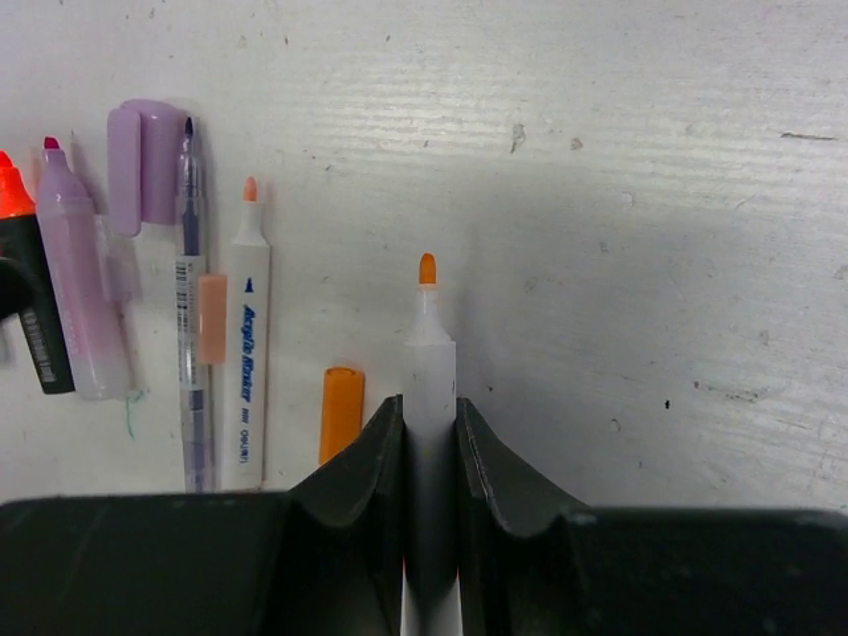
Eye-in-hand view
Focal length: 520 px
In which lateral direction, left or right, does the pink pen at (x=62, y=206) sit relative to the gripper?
Left.
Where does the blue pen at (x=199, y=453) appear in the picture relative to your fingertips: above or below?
Below.
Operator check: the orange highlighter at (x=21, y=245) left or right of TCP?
Left.
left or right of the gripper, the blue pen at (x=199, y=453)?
Left.
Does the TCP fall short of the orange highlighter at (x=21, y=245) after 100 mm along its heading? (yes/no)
No.
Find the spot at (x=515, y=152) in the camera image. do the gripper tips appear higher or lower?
Lower.
